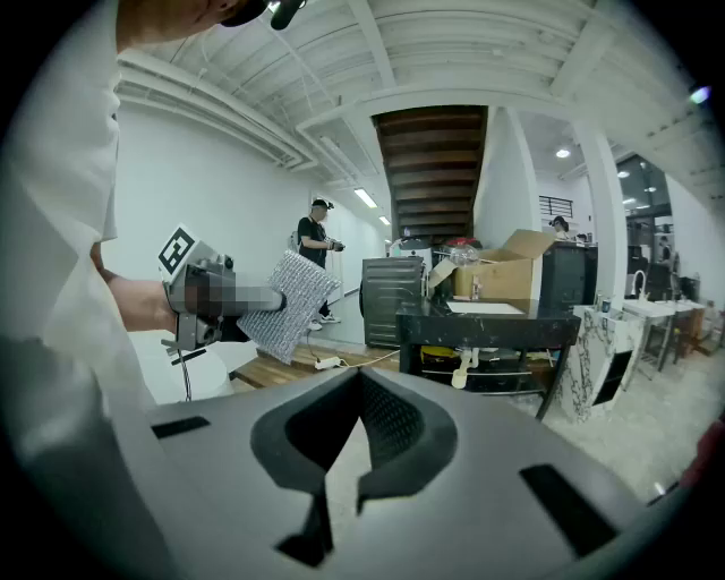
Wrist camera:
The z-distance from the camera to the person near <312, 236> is 1.7m.
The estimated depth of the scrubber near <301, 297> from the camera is 0.2m.
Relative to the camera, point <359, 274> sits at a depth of 4.4m.
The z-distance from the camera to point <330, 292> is 0.2m.
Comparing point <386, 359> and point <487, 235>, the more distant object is point <487, 235>.
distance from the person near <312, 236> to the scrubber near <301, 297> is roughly 1.6m
